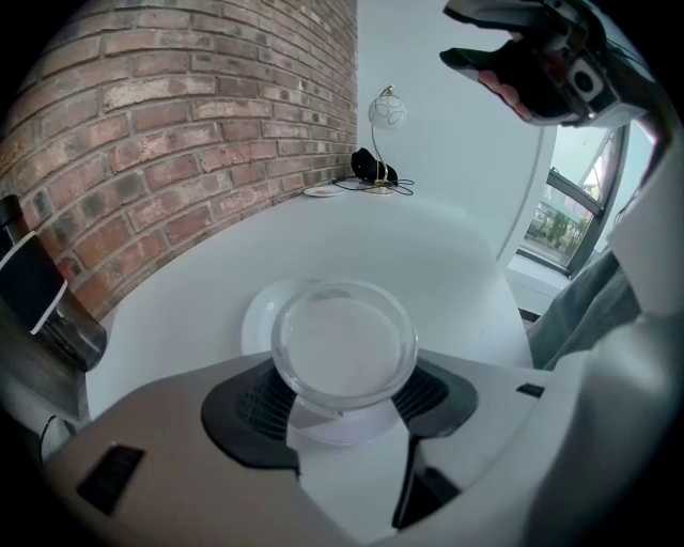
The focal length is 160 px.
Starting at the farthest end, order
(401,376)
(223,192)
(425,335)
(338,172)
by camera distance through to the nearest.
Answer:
(338,172) → (223,192) → (425,335) → (401,376)

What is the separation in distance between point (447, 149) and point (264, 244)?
39.74 inches

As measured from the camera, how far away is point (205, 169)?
0.828 ft

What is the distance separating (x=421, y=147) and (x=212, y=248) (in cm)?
104.1

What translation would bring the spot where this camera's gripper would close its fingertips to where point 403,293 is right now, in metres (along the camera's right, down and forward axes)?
(0.069, -0.026, 0.082)

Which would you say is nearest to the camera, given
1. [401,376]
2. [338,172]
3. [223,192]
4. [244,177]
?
[401,376]

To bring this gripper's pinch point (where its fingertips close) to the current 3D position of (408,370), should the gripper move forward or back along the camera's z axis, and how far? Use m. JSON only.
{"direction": "back", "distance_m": 0.036}

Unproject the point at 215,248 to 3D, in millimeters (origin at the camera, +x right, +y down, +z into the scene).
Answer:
(-258, -46, 279)

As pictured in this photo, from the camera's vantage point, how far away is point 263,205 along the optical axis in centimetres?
43.8

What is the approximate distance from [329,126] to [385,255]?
2.304ft

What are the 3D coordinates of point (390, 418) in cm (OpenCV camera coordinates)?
(3.9, 11.9, 10.0)

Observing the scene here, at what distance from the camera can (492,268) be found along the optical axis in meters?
0.231

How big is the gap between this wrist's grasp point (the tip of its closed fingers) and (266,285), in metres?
0.144

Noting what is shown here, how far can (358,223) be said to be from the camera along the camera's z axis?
0.353 m

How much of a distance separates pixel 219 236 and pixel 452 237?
53.2cm

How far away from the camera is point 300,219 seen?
0.375 metres

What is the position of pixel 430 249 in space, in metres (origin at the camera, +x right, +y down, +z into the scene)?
(0.164, -0.040, 0.274)

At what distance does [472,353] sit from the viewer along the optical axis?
12.5cm

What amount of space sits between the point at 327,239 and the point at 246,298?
0.173 meters

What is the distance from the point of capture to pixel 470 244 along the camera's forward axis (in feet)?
0.976

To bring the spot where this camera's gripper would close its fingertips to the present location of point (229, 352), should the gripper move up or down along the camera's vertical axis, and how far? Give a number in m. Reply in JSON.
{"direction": "down", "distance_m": 0.026}

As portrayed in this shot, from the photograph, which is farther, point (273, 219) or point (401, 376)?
point (273, 219)

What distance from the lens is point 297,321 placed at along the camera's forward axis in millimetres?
92

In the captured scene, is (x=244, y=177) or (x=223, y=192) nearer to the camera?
(x=223, y=192)

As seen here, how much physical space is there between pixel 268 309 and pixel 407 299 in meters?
0.157

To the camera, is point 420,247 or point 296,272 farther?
point 420,247

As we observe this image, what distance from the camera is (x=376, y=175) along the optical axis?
25.95 inches
